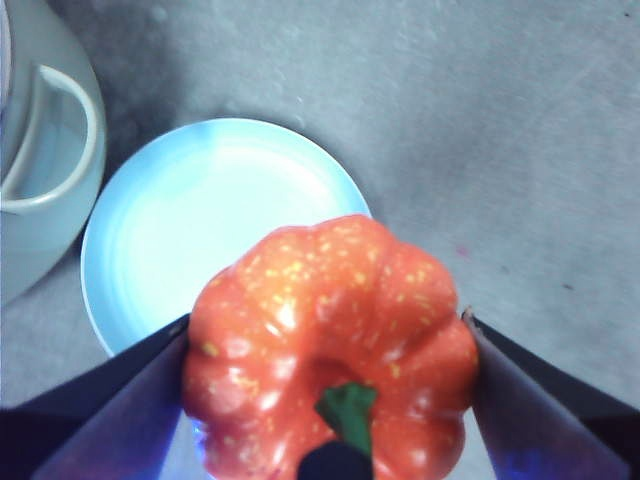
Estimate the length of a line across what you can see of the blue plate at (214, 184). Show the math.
True size ~ 18.2 cm
Edge pixels: (82, 276), (318, 146)
Size in the image = sqrt((318 - 82)**2 + (276 - 146)**2) = 269 px
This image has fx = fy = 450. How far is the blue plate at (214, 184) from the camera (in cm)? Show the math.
Distance = focal length * true size / size in the image = 450 * 18.2 / 269 = 30.4 cm
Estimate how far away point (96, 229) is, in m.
0.305
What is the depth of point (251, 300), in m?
0.103
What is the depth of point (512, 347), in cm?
10.9
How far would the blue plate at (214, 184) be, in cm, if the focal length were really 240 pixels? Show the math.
Distance = focal length * true size / size in the image = 240 * 18.2 / 269 = 16.2 cm
